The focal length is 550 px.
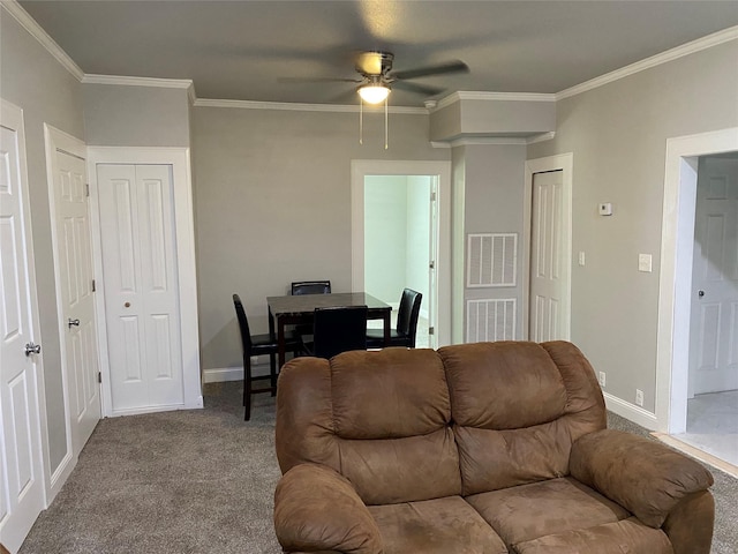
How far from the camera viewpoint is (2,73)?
2539 millimetres

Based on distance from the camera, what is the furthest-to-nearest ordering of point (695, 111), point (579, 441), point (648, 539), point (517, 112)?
point (517, 112)
point (695, 111)
point (579, 441)
point (648, 539)

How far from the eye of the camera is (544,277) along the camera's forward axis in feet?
17.3

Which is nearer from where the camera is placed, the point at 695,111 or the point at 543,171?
the point at 695,111

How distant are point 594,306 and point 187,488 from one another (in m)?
3.34

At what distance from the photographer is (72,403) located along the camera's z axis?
350 cm

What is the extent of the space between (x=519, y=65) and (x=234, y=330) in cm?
339

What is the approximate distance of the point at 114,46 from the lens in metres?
3.35

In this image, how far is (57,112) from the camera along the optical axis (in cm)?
338

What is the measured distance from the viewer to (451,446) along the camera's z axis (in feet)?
7.69

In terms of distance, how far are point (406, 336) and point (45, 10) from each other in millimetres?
3251

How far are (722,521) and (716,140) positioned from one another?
7.07 feet

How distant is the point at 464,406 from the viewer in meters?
2.38

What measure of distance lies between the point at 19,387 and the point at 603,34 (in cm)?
365

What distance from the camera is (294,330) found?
4.76 meters

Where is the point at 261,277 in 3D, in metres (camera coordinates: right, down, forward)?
(-1.03, 0.01, 5.30)

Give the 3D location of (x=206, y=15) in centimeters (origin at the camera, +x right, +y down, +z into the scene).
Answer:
(-84, -135, 286)

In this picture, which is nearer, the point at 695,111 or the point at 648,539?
the point at 648,539

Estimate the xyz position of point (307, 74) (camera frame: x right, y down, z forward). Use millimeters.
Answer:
(-457, -1498, 4086)

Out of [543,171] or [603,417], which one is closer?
[603,417]

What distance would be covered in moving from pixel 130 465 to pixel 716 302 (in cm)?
469

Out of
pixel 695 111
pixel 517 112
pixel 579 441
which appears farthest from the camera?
pixel 517 112

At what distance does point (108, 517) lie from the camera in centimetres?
287
